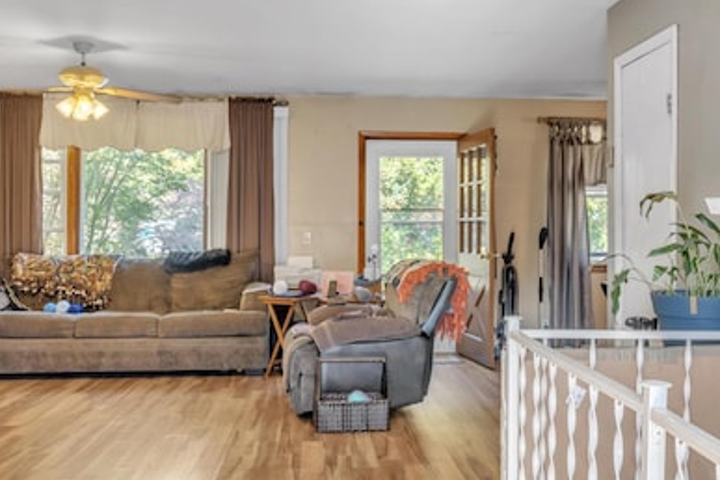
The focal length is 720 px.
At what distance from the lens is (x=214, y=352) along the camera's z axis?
5.63 metres

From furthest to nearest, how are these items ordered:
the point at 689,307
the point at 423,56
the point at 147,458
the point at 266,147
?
1. the point at 266,147
2. the point at 423,56
3. the point at 147,458
4. the point at 689,307

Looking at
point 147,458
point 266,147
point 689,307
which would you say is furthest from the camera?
point 266,147

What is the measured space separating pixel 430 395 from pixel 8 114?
4489mm

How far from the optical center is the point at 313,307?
569 centimetres

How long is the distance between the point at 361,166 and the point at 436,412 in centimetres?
287

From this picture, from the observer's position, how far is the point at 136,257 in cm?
645

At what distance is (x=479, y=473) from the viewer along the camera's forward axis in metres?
3.39

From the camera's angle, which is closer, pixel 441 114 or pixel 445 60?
pixel 445 60

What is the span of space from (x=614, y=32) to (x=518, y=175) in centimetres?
274

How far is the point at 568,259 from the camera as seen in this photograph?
6580 mm

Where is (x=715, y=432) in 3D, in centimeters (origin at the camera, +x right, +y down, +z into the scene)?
(116, 63, 230)

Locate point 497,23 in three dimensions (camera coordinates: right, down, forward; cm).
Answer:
(85, -134, 445)

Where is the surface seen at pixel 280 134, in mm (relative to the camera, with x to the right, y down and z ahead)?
(-746, -979, 6729)

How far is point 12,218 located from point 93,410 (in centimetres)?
265

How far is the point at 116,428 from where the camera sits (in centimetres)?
413

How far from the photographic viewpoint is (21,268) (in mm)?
6096

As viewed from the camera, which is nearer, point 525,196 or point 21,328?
point 21,328

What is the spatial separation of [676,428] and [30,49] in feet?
16.6

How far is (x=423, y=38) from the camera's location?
4.80m

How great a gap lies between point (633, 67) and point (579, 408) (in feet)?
7.53

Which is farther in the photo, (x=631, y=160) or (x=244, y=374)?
(x=244, y=374)

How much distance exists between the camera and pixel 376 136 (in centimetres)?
683
